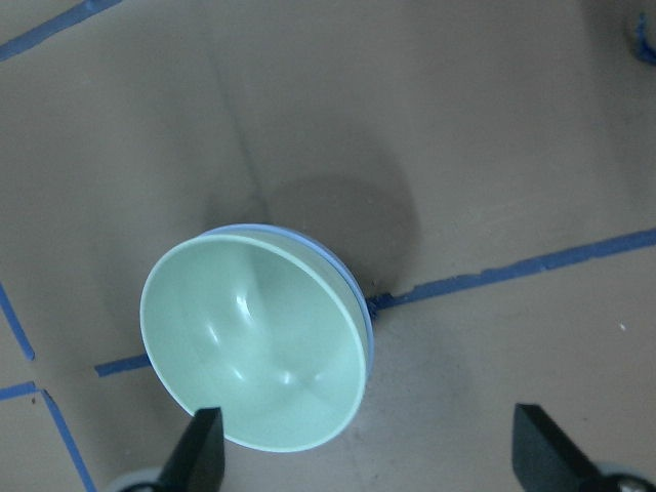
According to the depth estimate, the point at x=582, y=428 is 11.9 inches from the camera.
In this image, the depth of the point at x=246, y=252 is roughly 11.5 inches.
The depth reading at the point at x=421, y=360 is 12.3 inches.
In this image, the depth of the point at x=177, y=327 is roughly 11.7 inches.
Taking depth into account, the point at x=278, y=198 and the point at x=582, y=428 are 9.6 inches apart.
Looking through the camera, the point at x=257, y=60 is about 11.3 inches away.
